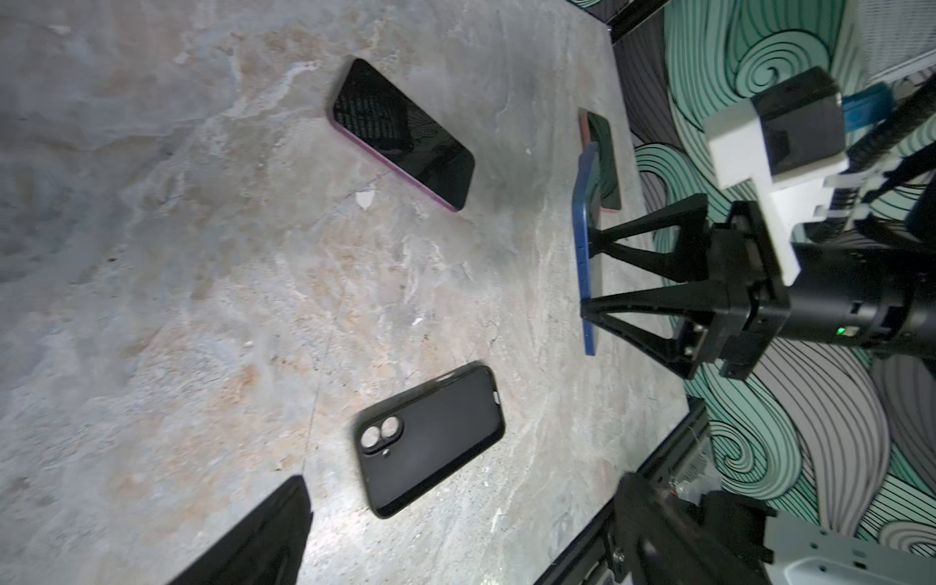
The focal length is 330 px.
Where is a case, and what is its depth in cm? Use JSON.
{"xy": [430, 440], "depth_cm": 29.9}
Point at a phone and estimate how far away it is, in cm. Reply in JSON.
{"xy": [583, 213], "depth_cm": 21.2}
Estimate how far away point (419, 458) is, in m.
0.290
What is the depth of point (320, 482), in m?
0.243
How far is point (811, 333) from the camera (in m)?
0.191
